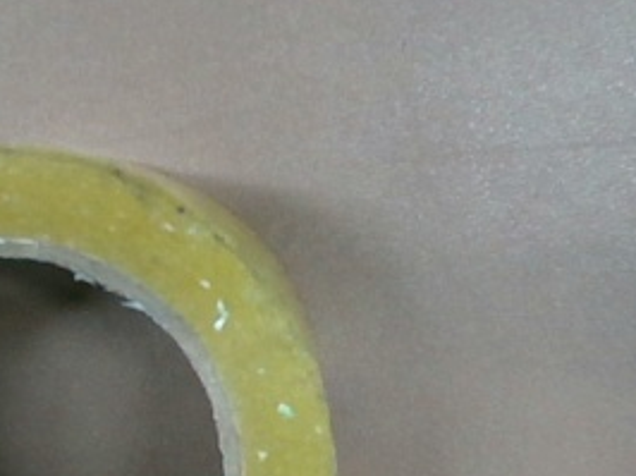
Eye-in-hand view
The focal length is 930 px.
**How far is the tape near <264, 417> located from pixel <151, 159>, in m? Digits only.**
0.067

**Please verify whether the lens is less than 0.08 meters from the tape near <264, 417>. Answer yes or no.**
no

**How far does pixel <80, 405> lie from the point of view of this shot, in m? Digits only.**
0.188

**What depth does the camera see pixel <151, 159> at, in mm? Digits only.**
186

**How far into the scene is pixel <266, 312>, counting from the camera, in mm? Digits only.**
140

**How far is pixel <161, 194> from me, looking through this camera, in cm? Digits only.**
13.9

